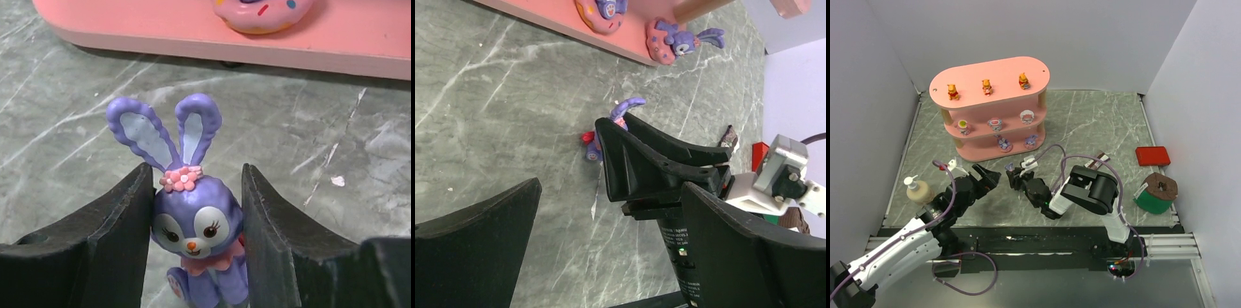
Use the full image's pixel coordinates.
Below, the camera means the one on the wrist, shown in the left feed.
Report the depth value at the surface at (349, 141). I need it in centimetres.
Roughly 19.2 cm from the viewpoint.
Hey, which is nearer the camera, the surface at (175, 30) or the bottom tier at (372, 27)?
It looks like the bottom tier at (372, 27) is nearer.
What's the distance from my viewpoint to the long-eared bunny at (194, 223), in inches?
It's 5.1 in away.
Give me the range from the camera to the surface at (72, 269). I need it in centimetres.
The camera is 6.2 cm from the surface at (72, 269).
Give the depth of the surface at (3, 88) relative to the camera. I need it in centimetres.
Somewhere near 27.6 cm.
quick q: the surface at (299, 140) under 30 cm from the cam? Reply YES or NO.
YES
